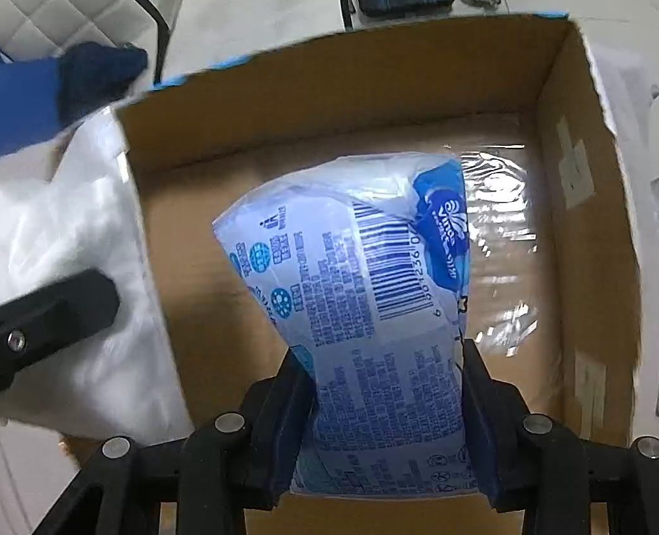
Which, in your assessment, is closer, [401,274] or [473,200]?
[401,274]

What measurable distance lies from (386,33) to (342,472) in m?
0.177

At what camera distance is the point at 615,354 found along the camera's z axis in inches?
5.56

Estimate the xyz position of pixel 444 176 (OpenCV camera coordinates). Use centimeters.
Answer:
(2.6, -2.1, 8.6)

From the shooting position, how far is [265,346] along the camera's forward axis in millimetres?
285

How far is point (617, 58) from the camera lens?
21.9 cm

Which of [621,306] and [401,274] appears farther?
[621,306]

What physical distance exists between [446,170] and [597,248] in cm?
12.4

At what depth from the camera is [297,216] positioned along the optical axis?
0.089 m

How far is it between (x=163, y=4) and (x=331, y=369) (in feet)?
3.507

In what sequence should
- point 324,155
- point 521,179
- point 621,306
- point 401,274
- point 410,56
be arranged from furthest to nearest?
point 324,155 > point 521,179 > point 410,56 > point 621,306 > point 401,274

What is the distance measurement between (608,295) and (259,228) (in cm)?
15.6

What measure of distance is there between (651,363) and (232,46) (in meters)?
0.828

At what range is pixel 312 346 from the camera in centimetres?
9.0

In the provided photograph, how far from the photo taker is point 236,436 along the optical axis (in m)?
0.074

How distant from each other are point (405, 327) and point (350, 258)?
0.019m

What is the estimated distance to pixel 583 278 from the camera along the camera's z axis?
0.583 ft

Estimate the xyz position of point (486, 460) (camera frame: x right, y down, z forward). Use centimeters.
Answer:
(3.1, 4.1, 7.0)

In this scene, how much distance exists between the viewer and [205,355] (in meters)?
0.300

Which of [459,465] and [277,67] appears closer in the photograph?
[459,465]

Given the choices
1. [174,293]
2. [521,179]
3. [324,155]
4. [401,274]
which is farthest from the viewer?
[174,293]

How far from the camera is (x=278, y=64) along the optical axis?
0.180m

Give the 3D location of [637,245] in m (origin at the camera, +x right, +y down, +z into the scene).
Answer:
(0.120, -0.007, 0.120)
